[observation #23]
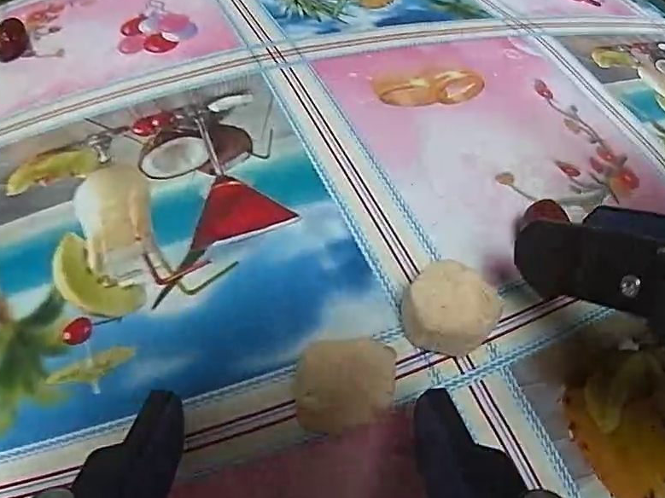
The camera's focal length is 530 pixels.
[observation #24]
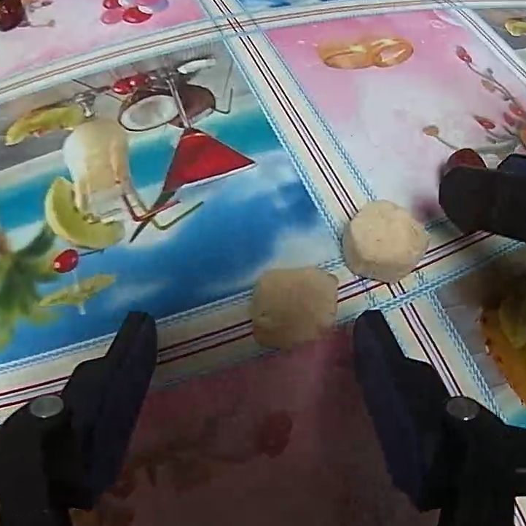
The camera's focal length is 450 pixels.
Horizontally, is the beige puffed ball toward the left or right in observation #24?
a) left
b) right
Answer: b) right
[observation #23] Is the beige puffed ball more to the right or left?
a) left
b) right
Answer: b) right
